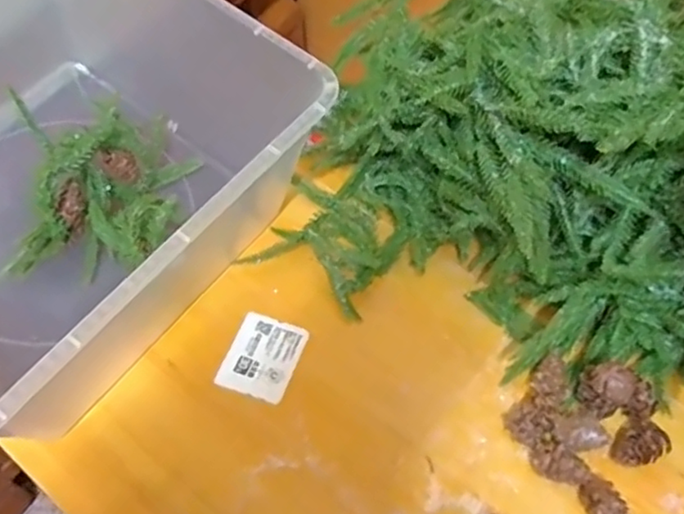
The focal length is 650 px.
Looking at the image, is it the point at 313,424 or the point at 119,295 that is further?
the point at 313,424

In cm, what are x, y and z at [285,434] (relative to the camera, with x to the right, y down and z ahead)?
(-3.7, 11.6, 42.2)

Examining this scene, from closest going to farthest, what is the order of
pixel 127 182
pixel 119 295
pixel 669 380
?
pixel 119 295 → pixel 669 380 → pixel 127 182

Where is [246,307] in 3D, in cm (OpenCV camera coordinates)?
(-7.0, 3.7, 47.5)

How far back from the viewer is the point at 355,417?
425 mm

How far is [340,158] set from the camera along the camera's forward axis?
0.531 meters

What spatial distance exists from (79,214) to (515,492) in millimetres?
358

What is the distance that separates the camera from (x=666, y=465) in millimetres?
401

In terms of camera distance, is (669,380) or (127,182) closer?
(669,380)

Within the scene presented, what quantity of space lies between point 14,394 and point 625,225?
0.359 m

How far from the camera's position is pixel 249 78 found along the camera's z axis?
0.563 m

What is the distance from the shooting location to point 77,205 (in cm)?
47.5

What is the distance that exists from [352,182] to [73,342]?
25.9cm

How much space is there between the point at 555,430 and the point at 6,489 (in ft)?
2.396

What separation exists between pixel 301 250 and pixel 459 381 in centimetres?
15.8

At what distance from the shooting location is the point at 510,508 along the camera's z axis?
1.288 feet

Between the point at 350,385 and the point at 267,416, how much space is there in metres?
0.059

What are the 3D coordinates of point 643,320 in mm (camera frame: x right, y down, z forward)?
(190, 40, 406)

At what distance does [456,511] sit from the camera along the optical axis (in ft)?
1.280

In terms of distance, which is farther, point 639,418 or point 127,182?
point 127,182

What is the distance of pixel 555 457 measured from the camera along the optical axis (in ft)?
1.277

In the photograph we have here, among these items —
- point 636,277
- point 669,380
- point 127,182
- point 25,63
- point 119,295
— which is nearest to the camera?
point 119,295

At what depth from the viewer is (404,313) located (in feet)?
1.531
